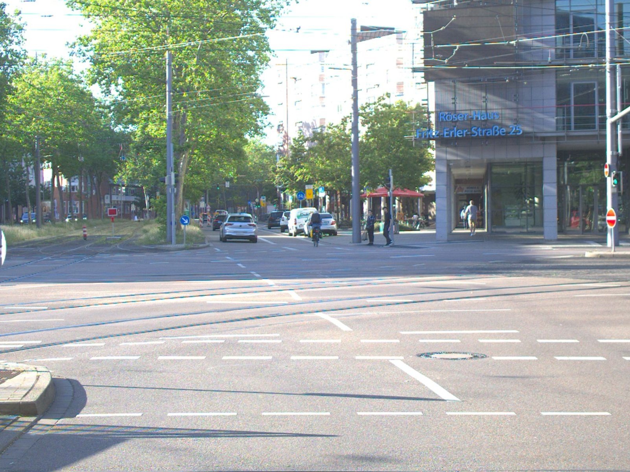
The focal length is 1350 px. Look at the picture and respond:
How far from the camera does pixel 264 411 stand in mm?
10496

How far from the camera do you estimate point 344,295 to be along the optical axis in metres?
24.8

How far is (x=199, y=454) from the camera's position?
8.61m

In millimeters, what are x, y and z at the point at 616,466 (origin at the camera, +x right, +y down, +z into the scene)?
(1842, 1402, 8281)

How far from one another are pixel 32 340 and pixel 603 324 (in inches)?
297

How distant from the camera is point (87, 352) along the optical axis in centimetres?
1533

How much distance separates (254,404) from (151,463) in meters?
2.60

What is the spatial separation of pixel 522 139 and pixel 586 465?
184 feet

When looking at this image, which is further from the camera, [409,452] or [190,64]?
[190,64]

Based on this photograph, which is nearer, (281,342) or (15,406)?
(15,406)

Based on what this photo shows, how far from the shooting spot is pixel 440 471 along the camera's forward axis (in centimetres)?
811

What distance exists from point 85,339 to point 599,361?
21.4 ft

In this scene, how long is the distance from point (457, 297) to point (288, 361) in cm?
1043

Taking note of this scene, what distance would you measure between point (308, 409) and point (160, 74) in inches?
2312

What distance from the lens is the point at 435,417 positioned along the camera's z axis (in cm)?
1012

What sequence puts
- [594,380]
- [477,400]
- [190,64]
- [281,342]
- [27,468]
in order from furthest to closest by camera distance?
1. [190,64]
2. [281,342]
3. [594,380]
4. [477,400]
5. [27,468]

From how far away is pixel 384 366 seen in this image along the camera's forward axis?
13604 millimetres

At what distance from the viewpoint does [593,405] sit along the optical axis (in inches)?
429

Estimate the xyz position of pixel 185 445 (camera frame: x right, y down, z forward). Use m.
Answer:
(-0.86, 1.38, 8.96)

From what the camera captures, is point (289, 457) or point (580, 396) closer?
point (289, 457)

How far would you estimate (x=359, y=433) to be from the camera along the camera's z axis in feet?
30.9

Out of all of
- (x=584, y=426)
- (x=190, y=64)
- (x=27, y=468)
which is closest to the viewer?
(x=27, y=468)

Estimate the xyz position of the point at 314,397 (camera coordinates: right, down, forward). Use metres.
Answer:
(-0.01, 1.36, 11.51)
